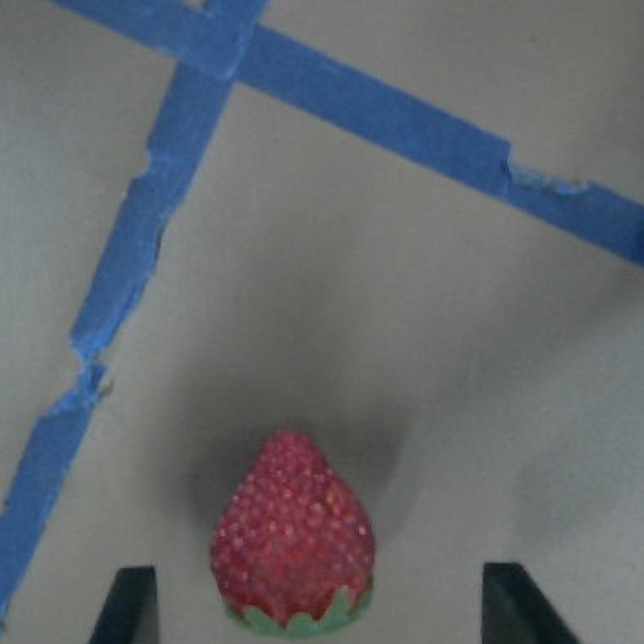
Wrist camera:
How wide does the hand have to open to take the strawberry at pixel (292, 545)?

1.2 in wide.

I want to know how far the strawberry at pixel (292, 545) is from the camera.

Somewhere near 5.5 in.

